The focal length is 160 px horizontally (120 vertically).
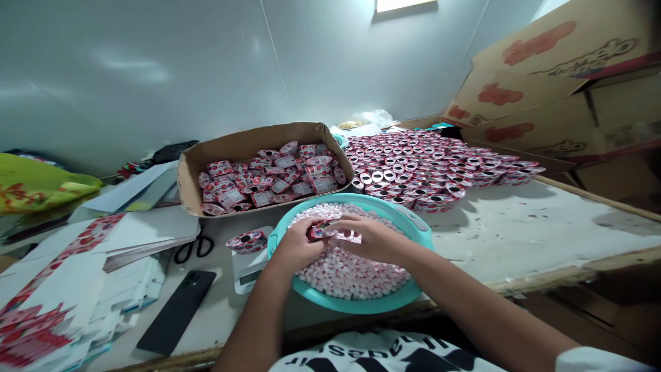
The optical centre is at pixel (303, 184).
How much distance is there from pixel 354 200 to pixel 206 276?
1.523 feet

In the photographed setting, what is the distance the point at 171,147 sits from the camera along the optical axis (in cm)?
102.5

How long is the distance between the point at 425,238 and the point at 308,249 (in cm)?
22.4

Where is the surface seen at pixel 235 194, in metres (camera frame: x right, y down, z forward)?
(-0.241, 0.045, 0.576)

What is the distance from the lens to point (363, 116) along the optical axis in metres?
1.064

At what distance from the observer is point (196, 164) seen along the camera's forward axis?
59.8cm

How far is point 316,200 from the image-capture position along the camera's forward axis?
0.458m

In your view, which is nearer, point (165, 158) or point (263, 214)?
point (263, 214)

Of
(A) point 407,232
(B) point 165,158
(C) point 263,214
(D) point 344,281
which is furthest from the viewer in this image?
(B) point 165,158

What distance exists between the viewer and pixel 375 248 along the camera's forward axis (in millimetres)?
245

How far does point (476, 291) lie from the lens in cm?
19.8

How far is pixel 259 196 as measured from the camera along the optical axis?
1.912ft

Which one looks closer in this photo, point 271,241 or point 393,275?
point 393,275

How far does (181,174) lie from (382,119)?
3.619ft

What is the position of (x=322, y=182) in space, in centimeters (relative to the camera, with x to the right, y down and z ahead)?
(6.5, -0.9, 54.8)

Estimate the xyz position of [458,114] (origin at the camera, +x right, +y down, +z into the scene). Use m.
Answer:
(0.864, -0.519, 0.900)

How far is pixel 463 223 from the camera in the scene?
427mm

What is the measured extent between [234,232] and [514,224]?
0.776 meters

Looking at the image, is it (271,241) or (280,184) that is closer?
(271,241)

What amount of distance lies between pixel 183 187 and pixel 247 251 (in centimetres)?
33.4

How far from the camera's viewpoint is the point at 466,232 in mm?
406

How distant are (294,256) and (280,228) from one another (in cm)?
13.0

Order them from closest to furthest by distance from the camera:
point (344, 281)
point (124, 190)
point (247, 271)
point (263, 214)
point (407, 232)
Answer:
point (344, 281) < point (407, 232) < point (247, 271) < point (263, 214) < point (124, 190)
